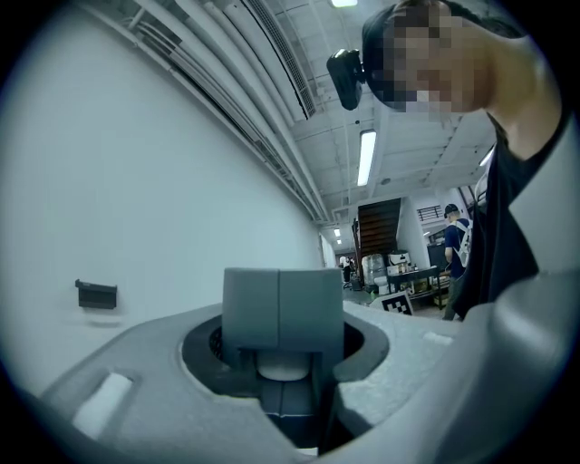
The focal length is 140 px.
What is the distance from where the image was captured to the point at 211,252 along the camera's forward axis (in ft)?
2.786

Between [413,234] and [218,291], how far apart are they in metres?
4.285

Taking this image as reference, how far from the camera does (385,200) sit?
10.078ft

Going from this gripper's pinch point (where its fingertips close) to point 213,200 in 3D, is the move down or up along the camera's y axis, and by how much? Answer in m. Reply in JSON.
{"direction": "up", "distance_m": 0.266}

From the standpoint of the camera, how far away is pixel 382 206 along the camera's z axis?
3.352m

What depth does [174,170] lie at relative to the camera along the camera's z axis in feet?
2.169

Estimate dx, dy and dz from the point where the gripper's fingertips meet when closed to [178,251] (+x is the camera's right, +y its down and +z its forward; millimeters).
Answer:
(-605, 69, 528)

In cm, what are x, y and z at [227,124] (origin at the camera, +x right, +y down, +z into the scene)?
(-54.4, -98.6, 104.0)

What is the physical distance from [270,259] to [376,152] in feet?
7.074

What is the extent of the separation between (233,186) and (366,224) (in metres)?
3.914

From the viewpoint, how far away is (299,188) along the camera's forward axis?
247.7cm

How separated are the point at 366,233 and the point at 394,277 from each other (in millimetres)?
1590

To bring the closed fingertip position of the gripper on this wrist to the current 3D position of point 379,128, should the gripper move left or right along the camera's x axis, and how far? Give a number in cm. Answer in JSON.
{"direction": "right", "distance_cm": 116.3}

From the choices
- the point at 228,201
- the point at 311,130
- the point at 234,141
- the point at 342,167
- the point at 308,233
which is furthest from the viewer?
the point at 308,233

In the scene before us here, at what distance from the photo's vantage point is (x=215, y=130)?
1.001 m

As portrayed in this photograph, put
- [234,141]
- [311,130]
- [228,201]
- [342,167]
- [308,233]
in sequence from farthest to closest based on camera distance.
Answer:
1. [308,233]
2. [342,167]
3. [311,130]
4. [234,141]
5. [228,201]

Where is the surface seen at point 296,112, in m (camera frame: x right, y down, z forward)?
(0.112, -1.211, 1.161)

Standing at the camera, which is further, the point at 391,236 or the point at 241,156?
the point at 391,236

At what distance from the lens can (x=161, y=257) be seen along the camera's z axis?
546mm

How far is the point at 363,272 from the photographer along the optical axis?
3731mm

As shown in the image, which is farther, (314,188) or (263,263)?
(314,188)

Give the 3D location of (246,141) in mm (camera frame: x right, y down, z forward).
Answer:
(-421, -927, 1271)

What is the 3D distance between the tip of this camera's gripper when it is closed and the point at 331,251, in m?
5.125

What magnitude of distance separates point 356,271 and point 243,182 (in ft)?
15.890

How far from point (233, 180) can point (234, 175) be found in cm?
6.6

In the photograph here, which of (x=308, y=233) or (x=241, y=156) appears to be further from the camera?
(x=308, y=233)

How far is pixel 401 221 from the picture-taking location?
341.0 centimetres
